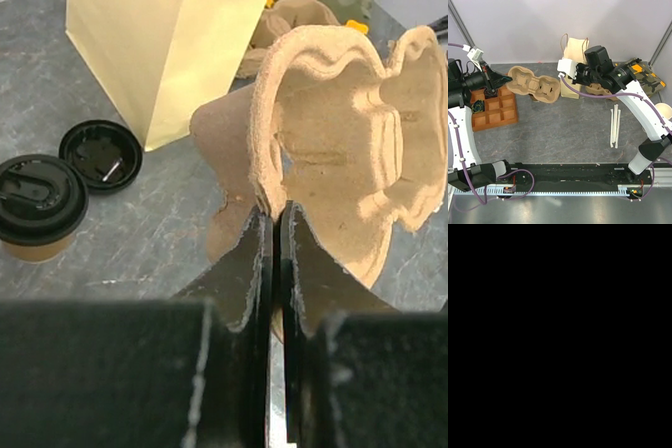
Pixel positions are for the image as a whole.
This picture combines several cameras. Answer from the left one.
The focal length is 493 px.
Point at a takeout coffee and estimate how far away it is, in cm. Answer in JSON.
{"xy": [33, 207], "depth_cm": 42.2}
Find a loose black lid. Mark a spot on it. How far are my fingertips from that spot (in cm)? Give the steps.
Where the fingertips would meet: pixel (278, 213), depth ≈ 14.9 cm
Loose black lid: pixel (102, 154), depth ≈ 56.9 cm
Ahead = object depth - fingertip depth = 56.9 - 14.9 = 42.0 cm
Right of the fingertips ≈ -21.0 cm
Down from the fingertips ≈ -1.6 cm
Total distance = sqrt(ahead^2 + right^2 + down^2) = sqrt(42.0^2 + (-21.0)^2 + (-1.6)^2) = 47.0 cm
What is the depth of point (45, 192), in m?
0.43
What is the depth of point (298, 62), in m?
0.15
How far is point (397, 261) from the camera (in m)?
0.67
